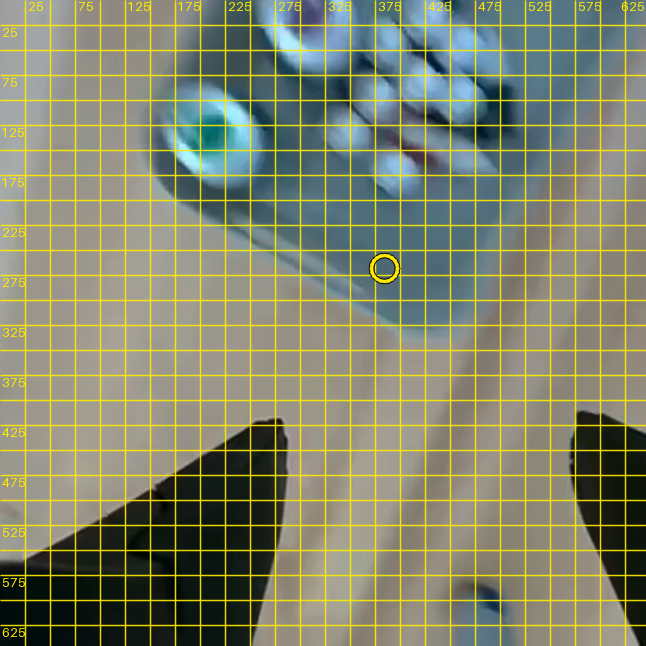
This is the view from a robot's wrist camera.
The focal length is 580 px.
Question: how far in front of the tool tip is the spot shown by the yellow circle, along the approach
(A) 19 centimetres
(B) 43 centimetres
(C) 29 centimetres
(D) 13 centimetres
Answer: A

